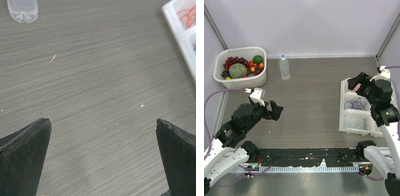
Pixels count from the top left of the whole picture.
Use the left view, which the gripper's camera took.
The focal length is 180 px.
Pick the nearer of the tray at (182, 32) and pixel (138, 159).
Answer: pixel (138, 159)
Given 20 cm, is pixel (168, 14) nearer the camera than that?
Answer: nope
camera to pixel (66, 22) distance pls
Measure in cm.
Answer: 48 cm
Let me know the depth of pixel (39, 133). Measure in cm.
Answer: 13 cm
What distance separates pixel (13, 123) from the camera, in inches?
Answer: 14 in
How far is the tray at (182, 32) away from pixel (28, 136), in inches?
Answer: 21 in
